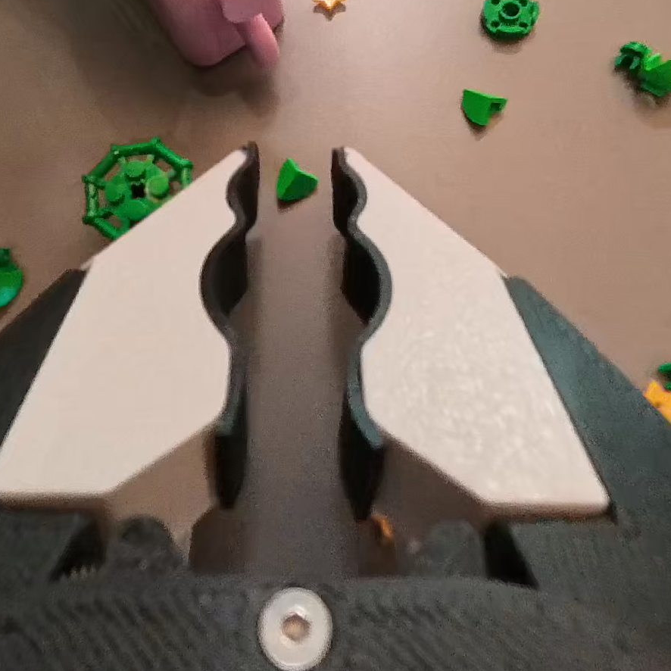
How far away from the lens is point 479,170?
16.5cm

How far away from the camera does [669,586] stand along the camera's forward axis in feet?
0.213

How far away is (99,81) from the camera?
0.169 metres

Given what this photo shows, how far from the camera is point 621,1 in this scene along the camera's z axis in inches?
6.66

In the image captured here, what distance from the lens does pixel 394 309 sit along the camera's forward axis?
0.292ft

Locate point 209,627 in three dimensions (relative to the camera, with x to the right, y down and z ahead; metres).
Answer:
(-0.011, 0.022, 0.056)

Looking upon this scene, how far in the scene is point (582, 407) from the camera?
79 millimetres

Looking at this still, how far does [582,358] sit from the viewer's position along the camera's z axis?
0.084m

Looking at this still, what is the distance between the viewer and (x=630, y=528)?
0.069 m

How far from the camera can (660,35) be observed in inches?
6.60
